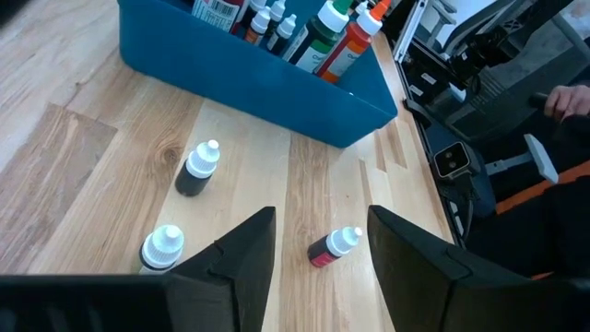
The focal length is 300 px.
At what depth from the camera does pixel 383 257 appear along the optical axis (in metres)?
0.089

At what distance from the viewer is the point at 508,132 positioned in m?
1.804

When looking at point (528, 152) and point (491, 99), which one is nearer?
point (528, 152)

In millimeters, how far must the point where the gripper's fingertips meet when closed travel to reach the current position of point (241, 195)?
131

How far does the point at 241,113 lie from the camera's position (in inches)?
11.01

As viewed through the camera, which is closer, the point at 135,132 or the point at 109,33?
the point at 135,132

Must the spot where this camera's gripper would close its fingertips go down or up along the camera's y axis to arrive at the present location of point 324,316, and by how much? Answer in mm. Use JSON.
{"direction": "down", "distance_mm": 86}

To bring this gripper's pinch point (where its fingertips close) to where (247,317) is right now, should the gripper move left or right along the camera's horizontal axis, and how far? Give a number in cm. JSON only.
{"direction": "left", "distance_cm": 2.2}

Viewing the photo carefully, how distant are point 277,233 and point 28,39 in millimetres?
218

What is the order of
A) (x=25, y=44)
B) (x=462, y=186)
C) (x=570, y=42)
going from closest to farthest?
(x=25, y=44) < (x=462, y=186) < (x=570, y=42)

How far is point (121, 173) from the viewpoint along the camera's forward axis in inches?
7.32

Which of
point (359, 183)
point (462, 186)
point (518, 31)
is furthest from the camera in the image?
point (518, 31)

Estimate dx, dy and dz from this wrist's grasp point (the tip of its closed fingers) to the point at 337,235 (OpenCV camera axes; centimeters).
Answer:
(1.9, 2.8, 10.1)

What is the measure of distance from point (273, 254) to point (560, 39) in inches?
84.41

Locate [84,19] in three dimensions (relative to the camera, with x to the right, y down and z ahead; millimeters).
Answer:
(-170, -119, 236)

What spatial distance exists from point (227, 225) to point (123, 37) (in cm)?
15.4

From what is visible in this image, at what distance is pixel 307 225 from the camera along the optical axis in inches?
9.83

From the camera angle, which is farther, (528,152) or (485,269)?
(528,152)

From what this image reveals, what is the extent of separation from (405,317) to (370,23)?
1.076ft

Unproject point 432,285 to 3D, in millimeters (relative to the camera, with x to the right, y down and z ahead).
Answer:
(29, 25, 63)

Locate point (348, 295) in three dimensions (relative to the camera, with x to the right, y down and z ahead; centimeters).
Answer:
(4.1, 9.9, 23.3)

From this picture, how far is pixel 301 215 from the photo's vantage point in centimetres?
25.2

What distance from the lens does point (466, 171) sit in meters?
0.401

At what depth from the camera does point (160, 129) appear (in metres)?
0.220

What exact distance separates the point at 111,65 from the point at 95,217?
0.417 feet

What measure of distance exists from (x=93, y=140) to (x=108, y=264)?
0.265ft

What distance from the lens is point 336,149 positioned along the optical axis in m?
0.335
